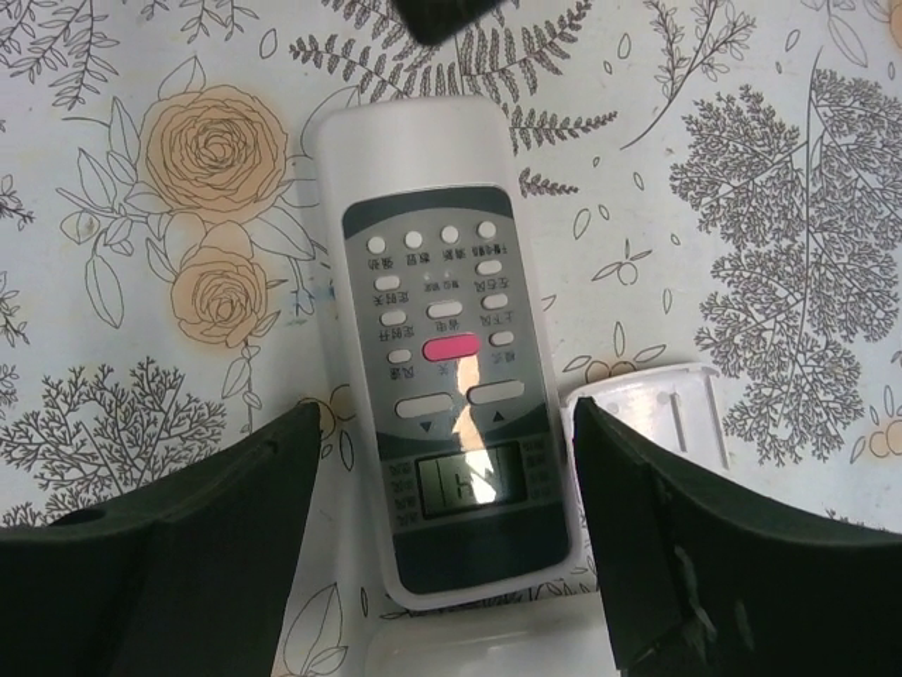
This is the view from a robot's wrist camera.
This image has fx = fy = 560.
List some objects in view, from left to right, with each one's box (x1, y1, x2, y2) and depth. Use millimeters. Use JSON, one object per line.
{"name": "white remote control", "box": [314, 97, 582, 609], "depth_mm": 141}
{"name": "white plastic case", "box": [562, 362, 729, 475], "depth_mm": 167}

